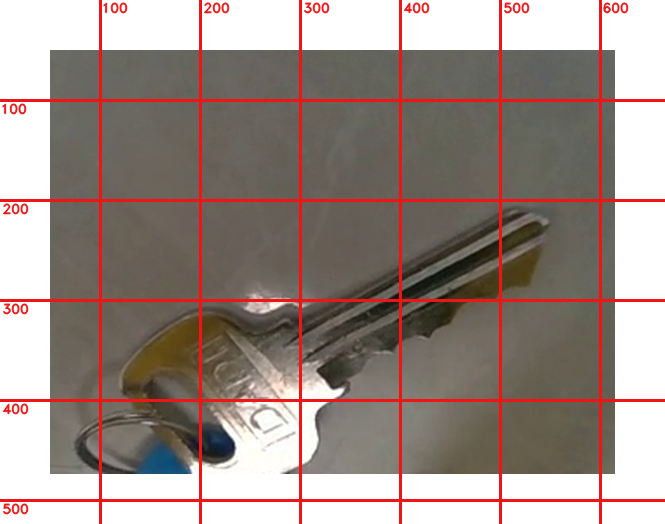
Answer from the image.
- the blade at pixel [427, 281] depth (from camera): 7.7 centimeters
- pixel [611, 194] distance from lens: 7.2 centimeters
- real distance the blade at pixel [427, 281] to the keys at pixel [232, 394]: 2.8 centimeters
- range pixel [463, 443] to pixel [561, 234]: 3.0 centimeters
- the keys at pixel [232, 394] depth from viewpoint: 8.4 centimeters
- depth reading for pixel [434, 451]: 8.9 centimeters
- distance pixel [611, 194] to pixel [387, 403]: 3.4 centimeters
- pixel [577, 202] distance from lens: 7.2 centimeters
